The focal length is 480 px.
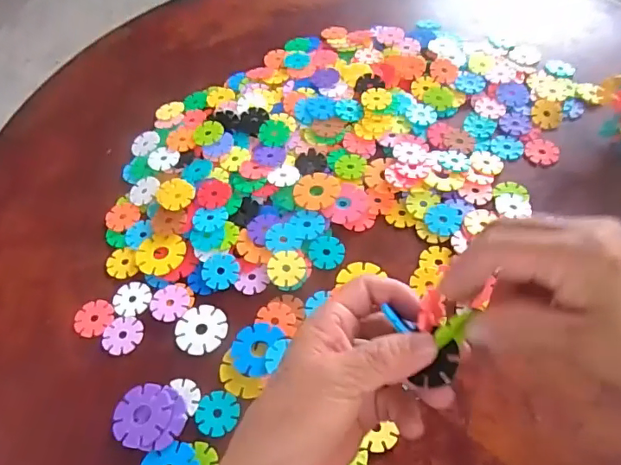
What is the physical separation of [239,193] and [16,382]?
23.6cm

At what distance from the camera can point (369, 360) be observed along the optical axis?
0.773 feet

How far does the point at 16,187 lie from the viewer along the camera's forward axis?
490mm

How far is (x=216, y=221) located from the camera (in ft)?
1.43

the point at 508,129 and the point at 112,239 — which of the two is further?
the point at 508,129

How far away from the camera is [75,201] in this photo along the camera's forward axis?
1.565 ft

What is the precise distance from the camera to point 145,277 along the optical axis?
419mm

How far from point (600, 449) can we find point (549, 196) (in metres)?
0.22

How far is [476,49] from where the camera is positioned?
0.56m

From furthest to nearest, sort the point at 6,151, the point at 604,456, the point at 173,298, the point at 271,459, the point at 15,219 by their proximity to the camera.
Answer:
1. the point at 6,151
2. the point at 15,219
3. the point at 173,298
4. the point at 604,456
5. the point at 271,459

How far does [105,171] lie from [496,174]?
38.9cm

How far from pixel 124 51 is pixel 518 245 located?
532mm

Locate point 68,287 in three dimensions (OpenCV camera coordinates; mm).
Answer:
(-211, 48, 422)

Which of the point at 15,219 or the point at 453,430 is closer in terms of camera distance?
the point at 453,430

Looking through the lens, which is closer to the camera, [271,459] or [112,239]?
[271,459]

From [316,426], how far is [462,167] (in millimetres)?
309

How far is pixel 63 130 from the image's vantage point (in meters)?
0.53

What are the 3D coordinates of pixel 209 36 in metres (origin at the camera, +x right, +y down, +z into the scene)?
(-0.127, -0.246, 0.609)

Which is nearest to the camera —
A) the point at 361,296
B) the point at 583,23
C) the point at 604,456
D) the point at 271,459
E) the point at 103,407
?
the point at 271,459

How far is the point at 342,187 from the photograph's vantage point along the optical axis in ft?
1.48

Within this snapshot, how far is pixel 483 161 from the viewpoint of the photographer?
1.520 feet

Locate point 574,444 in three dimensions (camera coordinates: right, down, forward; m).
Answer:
(0.177, 0.142, 0.324)

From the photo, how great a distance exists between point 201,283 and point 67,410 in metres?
0.14
